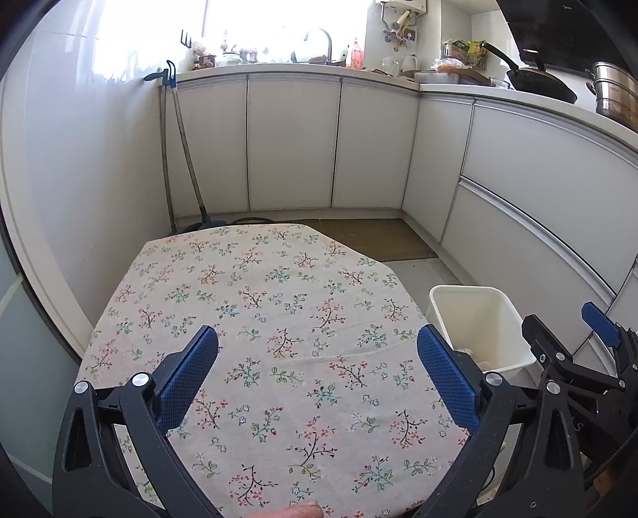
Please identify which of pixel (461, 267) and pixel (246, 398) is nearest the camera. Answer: That would be pixel (246, 398).
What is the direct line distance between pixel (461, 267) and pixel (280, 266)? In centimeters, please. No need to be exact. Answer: About 74 cm.
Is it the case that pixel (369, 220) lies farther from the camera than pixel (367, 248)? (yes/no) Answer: yes
